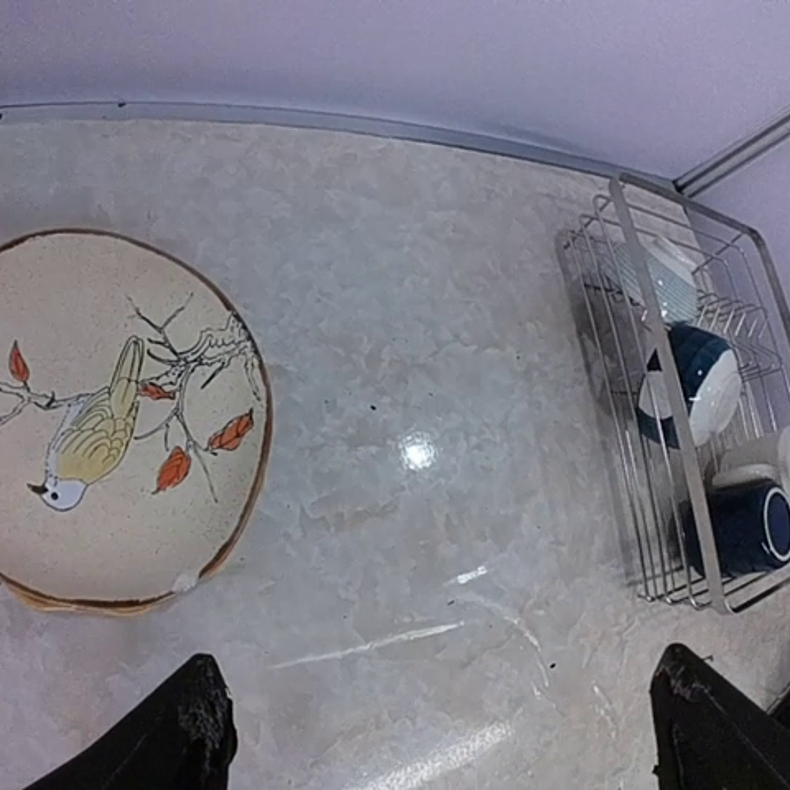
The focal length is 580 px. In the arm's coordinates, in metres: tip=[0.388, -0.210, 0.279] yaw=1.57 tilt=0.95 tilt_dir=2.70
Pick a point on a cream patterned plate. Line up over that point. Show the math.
Cream patterned plate: at (91, 399)
Where the gripper would land: (205, 628)
Error right in the image ≈ -0.079 m
Error up in the image ≈ 0.112 m
Image right, in the arm's axes = (cos(yaw), sin(yaw)) = (cos(1.57), sin(1.57)) = (0.001, 1.000)
Image up, in the arm's axes = (-sin(yaw), cos(yaw)) = (-1.000, 0.001)
Move = error right × image right + error up × image up = -0.079 × (0.001, 1.000) + 0.112 × (-1.000, 0.001) = (-0.112, -0.079) m
Goal = tip + move = (0.388, -0.210) + (-0.112, -0.079) = (0.276, -0.289) m
Length of the move = √((-0.112)² + (-0.079)²) = 0.137 m
Lined up to begin with (within 0.02 m)? 0.137 ≥ 0.02, so no
